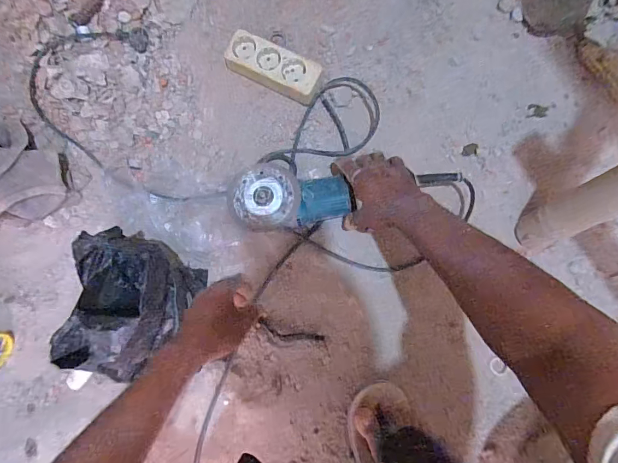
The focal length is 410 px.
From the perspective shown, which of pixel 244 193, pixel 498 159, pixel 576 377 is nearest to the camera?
pixel 576 377

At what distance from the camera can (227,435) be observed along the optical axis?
0.62 metres

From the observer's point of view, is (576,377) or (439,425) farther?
(439,425)

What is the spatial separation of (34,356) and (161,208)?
1.058 ft

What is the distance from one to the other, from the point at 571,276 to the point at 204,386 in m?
0.59

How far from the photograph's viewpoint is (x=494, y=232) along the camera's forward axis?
2.134 feet

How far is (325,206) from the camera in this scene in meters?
0.60

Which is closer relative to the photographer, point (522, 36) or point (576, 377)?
point (576, 377)

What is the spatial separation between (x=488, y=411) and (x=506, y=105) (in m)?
0.48

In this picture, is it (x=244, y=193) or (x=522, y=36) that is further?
(x=522, y=36)

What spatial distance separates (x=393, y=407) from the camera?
1.929ft

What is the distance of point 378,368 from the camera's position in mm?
626

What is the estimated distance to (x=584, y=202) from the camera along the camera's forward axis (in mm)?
545

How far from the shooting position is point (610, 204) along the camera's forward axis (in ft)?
1.70

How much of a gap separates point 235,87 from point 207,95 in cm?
5.1

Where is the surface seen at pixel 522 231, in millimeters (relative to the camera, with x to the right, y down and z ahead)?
(324, 0, 636)

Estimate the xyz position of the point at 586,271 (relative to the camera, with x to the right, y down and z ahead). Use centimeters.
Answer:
(42.6, 6.2, 64.6)

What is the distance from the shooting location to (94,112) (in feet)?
2.26

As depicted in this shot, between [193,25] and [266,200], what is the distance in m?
0.36

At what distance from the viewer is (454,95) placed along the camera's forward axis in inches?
26.46

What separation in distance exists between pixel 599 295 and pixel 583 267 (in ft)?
0.15

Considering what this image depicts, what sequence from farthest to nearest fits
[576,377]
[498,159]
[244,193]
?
1. [498,159]
2. [244,193]
3. [576,377]

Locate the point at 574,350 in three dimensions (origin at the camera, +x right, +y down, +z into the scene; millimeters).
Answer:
(193, 87, 306)
